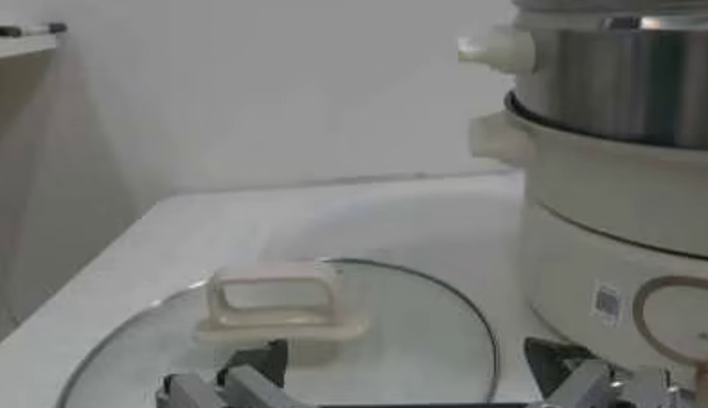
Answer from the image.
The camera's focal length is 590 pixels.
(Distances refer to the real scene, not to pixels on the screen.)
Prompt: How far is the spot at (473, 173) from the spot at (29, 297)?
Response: Looks like 660 millimeters.

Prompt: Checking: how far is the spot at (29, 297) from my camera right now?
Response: Somewhere near 873 millimeters.

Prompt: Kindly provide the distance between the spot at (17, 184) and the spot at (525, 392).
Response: Best guess: 738 millimeters.

